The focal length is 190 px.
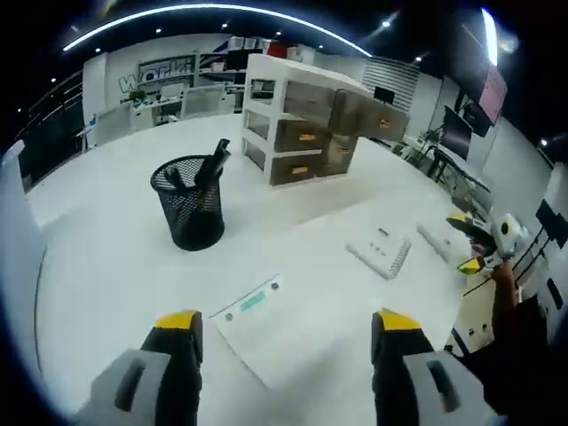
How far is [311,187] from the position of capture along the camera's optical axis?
1.246ft

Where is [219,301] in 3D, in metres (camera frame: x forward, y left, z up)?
(0.184, 0.074, -0.083)

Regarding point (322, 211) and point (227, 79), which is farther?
point (227, 79)

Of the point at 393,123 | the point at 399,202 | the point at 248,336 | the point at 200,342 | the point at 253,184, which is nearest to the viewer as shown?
the point at 200,342

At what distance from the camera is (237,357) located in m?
0.14

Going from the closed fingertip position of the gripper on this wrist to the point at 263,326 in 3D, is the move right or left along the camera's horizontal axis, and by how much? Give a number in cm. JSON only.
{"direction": "left", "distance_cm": 2.0}

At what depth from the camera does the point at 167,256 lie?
0.686 feet

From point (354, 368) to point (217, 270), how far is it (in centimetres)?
19.5

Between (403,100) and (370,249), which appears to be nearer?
(370,249)

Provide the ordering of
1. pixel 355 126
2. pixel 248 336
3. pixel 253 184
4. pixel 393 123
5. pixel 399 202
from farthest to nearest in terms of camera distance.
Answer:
pixel 399 202 → pixel 253 184 → pixel 393 123 → pixel 355 126 → pixel 248 336

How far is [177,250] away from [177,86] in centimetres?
362.3

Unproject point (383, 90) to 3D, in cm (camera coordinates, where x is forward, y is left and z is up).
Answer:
(333.0, -243.1, 339.4)

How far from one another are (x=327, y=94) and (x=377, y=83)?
5.43 metres

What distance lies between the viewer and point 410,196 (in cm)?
45.2

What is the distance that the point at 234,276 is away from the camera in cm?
21.0

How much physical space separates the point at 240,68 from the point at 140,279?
3286 millimetres

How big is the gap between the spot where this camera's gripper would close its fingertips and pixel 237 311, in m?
0.07

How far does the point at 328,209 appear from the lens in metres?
0.34

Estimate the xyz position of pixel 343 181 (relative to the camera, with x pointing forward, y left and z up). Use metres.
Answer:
(0.427, -0.136, 0.106)

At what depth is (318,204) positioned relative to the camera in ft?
1.11

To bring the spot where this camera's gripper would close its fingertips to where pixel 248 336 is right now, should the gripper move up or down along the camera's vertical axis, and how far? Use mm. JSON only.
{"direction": "down", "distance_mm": 52}

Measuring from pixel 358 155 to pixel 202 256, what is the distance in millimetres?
604

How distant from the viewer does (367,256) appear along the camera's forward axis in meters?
0.25

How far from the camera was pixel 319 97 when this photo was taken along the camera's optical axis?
187 mm

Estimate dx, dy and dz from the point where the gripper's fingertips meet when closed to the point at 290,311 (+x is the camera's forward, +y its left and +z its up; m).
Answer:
(0.050, -0.006, -0.036)

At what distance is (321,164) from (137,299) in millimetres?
398
